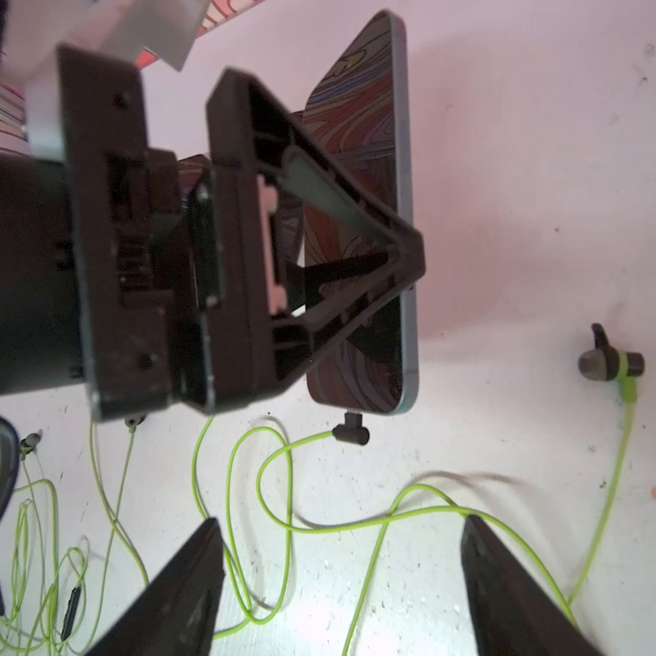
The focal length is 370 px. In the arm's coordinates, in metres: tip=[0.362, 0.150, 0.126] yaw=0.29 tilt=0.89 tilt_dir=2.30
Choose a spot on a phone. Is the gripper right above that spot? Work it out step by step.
Phone: pixel (356, 112)
Going straight down, the gripper lands at: (448, 498)
Offset right in the image ~ -0.006 m
Offset up in the image ~ 0.151 m
Image right, in the arm's axes = (cos(yaw), sin(yaw)) = (cos(0.29), sin(0.29)) = (0.958, 0.286)
Image up, in the arm's axes = (-sin(yaw), cos(yaw)) = (-0.286, 0.958)
Move = offset right * image right + offset up * image up = -0.006 * (0.958, 0.286) + 0.151 * (-0.286, 0.958) = (-0.049, 0.143) m
New position = tip + move = (0.362, 0.150) + (-0.049, 0.143) = (0.313, 0.293) m
Length of the move = sqrt((-0.049)**2 + 0.143**2) = 0.151 m
Lined up (within 0.02 m)? 0.151 >= 0.02, so no
